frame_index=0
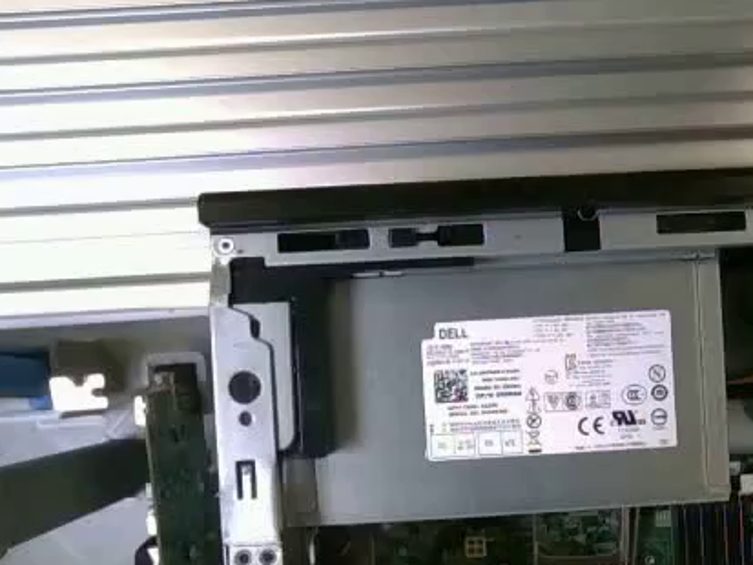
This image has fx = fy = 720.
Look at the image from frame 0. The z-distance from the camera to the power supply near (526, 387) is 0.22 m.
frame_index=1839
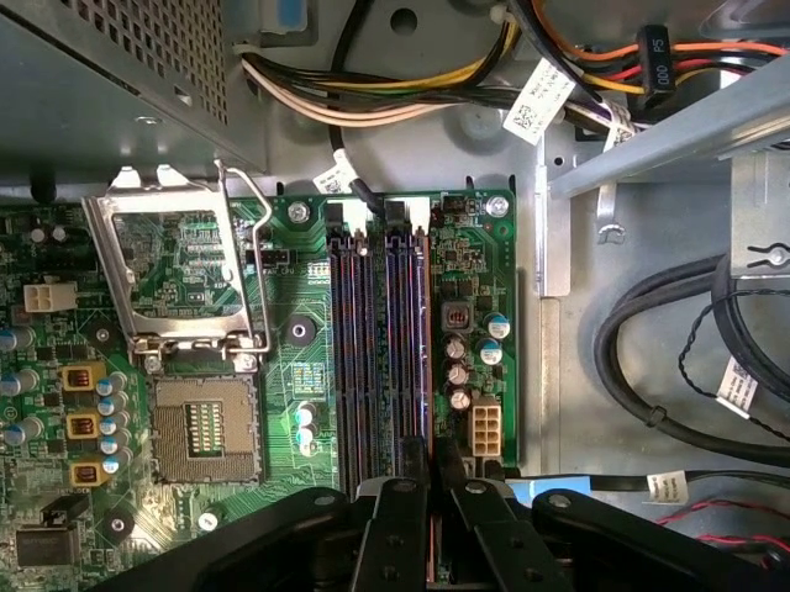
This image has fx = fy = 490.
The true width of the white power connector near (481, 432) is 0.01 m.
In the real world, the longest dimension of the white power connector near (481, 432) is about 0.02 m.
